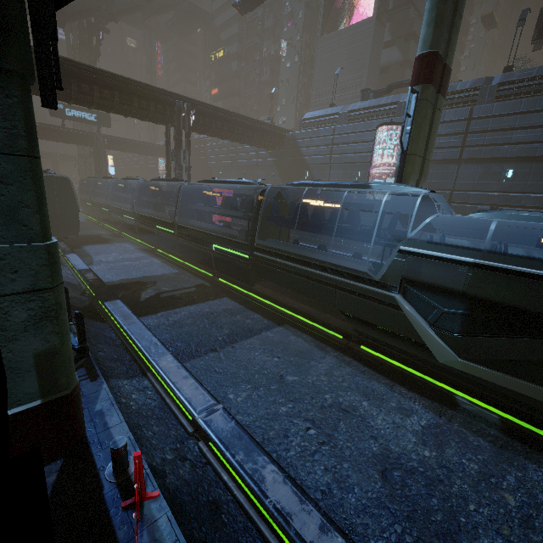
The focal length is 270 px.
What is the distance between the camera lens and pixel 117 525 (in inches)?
147

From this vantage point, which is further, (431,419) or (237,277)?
(237,277)

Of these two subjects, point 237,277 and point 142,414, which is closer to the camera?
point 142,414

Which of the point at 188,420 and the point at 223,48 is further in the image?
the point at 223,48

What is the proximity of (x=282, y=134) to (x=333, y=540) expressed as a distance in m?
34.9

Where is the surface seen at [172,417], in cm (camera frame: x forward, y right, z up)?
(686, -250, -367)

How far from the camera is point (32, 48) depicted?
16.7m

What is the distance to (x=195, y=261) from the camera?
701 inches

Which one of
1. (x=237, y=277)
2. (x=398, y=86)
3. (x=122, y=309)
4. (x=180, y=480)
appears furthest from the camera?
(x=398, y=86)

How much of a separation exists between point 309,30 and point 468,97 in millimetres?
37013

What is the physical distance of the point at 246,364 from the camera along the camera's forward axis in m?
9.30

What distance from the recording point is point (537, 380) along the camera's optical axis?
21.1 ft

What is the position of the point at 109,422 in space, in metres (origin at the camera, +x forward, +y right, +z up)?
(5.33, -3.17, -2.97)

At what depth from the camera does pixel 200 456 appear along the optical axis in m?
5.88

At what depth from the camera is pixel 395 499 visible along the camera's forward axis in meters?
5.40

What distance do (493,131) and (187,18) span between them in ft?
212

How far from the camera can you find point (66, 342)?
430 cm

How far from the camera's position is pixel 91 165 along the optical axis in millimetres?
53031

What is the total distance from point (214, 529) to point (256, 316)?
877 cm

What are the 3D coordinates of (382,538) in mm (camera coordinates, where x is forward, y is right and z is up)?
(4754, 1939, -4672)

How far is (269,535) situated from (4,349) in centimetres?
496

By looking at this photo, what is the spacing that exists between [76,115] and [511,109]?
5164cm

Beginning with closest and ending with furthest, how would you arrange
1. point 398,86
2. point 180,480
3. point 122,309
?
point 180,480 < point 122,309 < point 398,86
